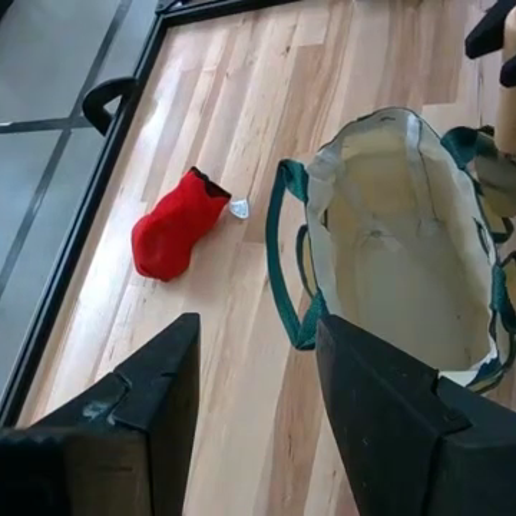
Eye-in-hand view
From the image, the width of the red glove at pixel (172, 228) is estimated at 60 millimetres.
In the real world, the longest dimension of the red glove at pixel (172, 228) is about 126 millimetres.
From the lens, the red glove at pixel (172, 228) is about 513 millimetres away.
